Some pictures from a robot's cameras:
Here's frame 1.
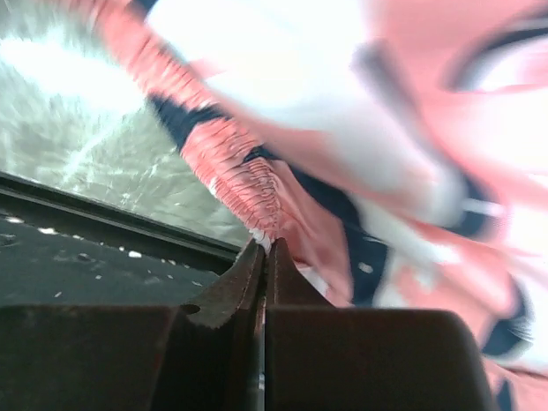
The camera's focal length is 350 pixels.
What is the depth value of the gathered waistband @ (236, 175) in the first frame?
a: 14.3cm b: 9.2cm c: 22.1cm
a
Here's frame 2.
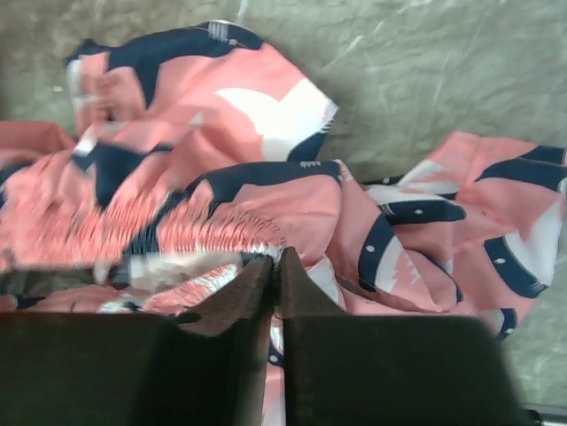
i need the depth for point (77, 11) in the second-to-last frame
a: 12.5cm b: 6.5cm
a
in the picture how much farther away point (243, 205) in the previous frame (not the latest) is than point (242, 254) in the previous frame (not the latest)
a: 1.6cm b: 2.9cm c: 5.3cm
b
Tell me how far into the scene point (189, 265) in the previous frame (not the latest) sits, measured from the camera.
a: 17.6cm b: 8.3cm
a
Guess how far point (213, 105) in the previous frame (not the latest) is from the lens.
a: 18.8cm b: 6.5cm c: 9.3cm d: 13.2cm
d
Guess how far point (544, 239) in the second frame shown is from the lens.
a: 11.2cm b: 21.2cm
b
